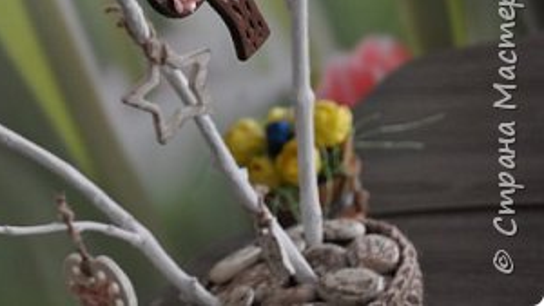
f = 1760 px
the star-shaped ornament at <185, 109> real width (centimetres) ... 3.0
depth of the star-shaped ornament at <185, 109> (centimetres) ... 61.8
